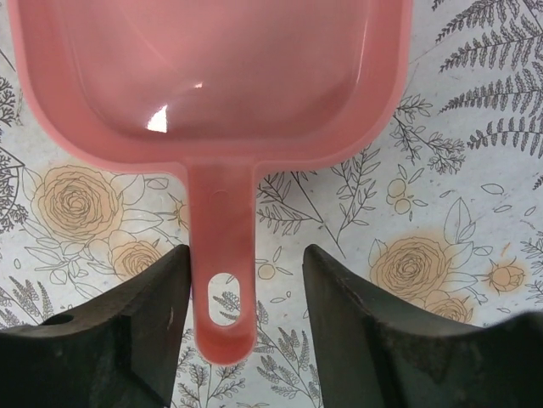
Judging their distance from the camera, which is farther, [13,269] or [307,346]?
[307,346]

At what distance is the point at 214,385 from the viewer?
0.703ft

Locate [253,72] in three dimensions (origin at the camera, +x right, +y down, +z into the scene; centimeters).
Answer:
(-0.8, -5.6, 15.6)

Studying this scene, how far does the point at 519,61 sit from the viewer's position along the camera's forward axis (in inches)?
6.67

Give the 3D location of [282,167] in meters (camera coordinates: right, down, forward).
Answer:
(0.004, -0.014, 0.141)

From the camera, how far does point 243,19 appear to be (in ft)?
0.489

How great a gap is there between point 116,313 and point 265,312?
0.434 ft

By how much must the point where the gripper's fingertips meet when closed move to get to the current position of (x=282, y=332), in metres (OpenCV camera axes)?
(0.016, 0.053, 0.058)

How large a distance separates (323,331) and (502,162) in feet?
0.449

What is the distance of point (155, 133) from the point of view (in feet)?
0.522

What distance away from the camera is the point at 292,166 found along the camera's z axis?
14.1cm

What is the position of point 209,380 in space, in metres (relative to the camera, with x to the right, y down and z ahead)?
(-0.036, 0.104, 0.213)

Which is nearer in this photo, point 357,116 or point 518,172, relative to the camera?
point 357,116

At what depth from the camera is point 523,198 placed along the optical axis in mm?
194

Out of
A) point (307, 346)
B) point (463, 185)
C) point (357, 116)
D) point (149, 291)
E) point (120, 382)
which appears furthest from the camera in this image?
point (307, 346)

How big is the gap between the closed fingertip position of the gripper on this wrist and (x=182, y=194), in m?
0.047

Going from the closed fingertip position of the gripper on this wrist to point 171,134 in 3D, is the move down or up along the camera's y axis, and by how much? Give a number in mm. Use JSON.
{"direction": "up", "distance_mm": 51}

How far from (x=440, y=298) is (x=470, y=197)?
0.196 feet

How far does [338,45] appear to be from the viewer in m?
0.157

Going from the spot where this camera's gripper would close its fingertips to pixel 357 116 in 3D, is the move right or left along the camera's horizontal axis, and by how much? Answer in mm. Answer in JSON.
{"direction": "right", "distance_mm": 46}

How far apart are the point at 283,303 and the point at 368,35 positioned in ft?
0.446

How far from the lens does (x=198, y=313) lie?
0.143 metres

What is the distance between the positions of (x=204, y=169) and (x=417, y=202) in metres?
0.112

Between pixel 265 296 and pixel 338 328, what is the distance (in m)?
0.111

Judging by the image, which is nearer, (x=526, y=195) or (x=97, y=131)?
(x=97, y=131)

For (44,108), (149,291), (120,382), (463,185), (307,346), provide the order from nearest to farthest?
(120,382) → (149,291) → (44,108) → (463,185) → (307,346)

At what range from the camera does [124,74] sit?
5.89 inches
